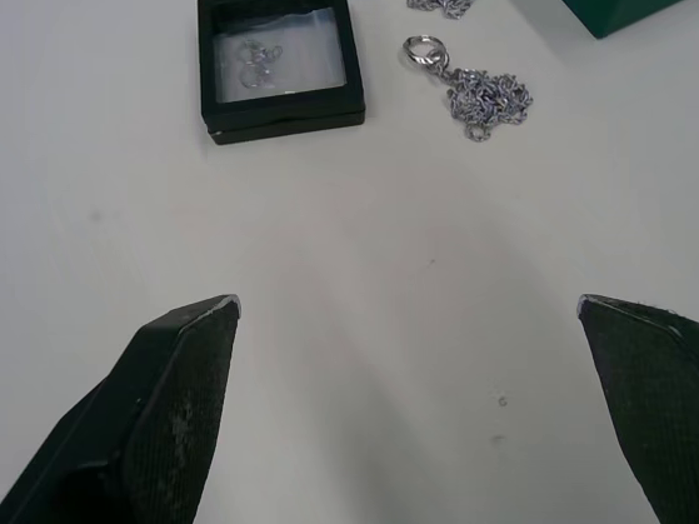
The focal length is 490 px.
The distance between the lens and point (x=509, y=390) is 17 centimetres.
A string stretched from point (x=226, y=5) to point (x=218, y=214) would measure 10 centimetres.
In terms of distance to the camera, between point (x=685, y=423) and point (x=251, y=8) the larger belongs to point (x=251, y=8).
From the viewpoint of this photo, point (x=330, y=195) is 20 centimetres away.
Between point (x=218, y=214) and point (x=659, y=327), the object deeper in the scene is point (x=218, y=214).
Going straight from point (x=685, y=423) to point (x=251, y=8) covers 23 centimetres.
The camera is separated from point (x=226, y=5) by 22 centimetres.
